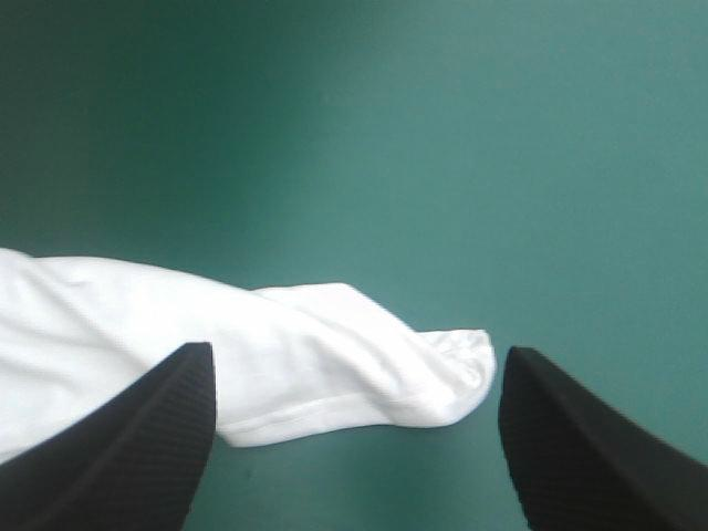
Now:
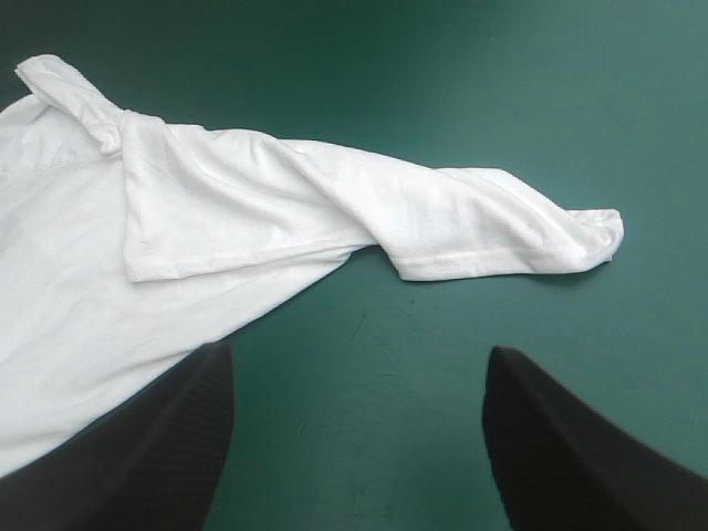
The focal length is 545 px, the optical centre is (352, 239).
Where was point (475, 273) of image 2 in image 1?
[323, 428]
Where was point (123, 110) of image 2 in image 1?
out of view
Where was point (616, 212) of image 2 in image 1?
[485, 336]
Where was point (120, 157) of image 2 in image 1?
out of view
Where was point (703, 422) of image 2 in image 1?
out of view
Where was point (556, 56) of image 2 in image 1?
[407, 124]
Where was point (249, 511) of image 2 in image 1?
out of view
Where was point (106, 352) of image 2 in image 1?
out of view
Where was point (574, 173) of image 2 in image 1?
[433, 279]
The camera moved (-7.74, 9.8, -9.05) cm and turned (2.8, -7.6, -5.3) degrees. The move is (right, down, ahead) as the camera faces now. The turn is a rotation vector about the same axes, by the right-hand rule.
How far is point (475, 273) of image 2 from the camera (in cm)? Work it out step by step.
Match in image 1: (323, 428)
Lens distortion: small
Corrected for the turn = (323, 428) rotated by (-2.8, 7.6, 5.3) degrees = (377, 458)
Shift in y = 458 - 273 = 185 px
Pixels from centre = 458 - 239 = 219 px
Depth = (focal length * move down - pixels from centre * move ahead) / shift = (545 * 9.8 - 219 * (-9.05)) / 185 = (5341 - (-1981.95)) / 185 = 7322.95 / 185 = 39.6 cm
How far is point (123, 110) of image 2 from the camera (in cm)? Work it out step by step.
Match in image 1: out of view, so can't triangulate
Depth by eye ~ 51.3 cm
